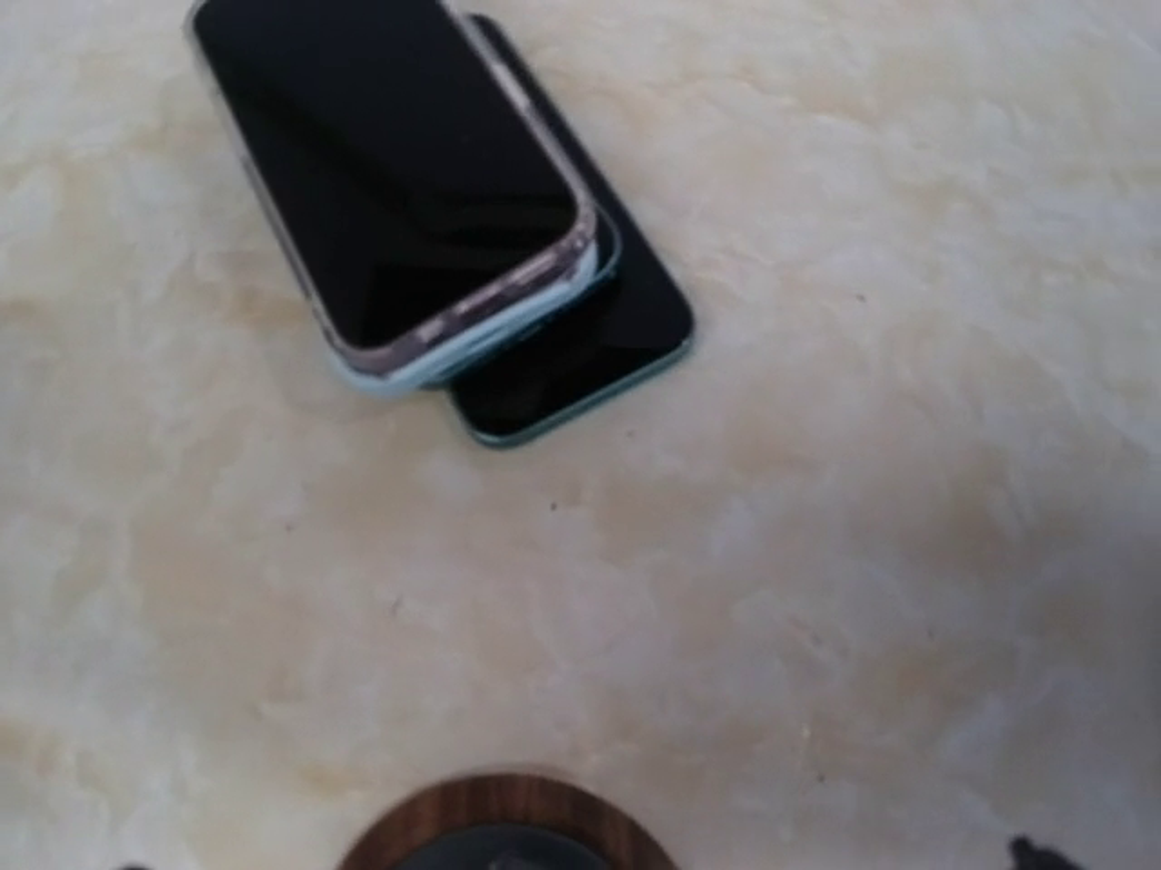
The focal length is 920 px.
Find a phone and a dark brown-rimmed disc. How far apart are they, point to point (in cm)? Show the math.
Phone: pixel (432, 218), depth: about 23.1 cm
Dark brown-rimmed disc: pixel (497, 798), depth: about 21.0 cm
Offset in the image plane: about 14.2 cm
Depth offset = 23.1 - 21.0 = 2.1 cm
Distance = sqrt(offset in the image plane^2 + depth offset^2) = sqrt(14.2^2 + 2.1^2) = 14.4 cm
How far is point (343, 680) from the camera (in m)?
0.227
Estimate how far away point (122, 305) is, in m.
0.269
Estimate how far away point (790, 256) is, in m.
0.273
